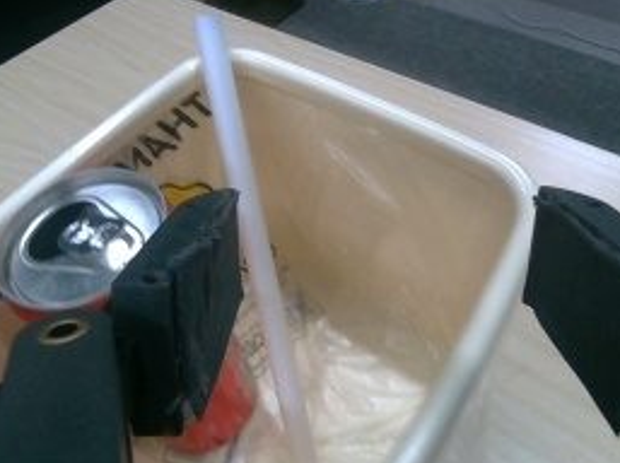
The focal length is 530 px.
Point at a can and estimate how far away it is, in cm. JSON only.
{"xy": [85, 242], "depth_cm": 16.3}
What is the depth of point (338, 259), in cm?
28.2
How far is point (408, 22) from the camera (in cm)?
161.4
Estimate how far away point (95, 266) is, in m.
0.16
